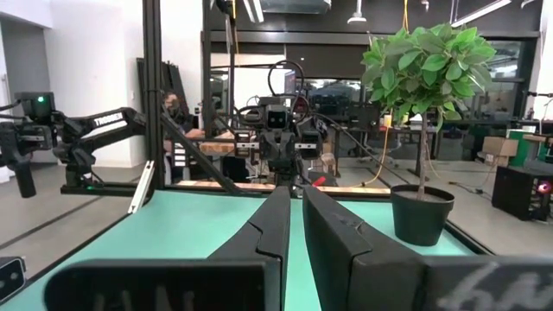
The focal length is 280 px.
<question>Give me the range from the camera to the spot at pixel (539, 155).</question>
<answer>The depth is 3.21m.</answer>
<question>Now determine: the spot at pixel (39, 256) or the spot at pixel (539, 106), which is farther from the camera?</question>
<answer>Looks like the spot at pixel (539, 106).</answer>
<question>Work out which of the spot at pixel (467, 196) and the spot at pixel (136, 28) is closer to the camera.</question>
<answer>Going with the spot at pixel (467, 196).</answer>
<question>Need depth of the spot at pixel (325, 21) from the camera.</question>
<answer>Roughly 4.18m from the viewpoint.</answer>
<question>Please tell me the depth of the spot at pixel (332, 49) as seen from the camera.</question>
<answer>That's 4.26m.</answer>
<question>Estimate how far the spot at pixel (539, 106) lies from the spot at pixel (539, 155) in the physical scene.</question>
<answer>Around 1.20m.</answer>
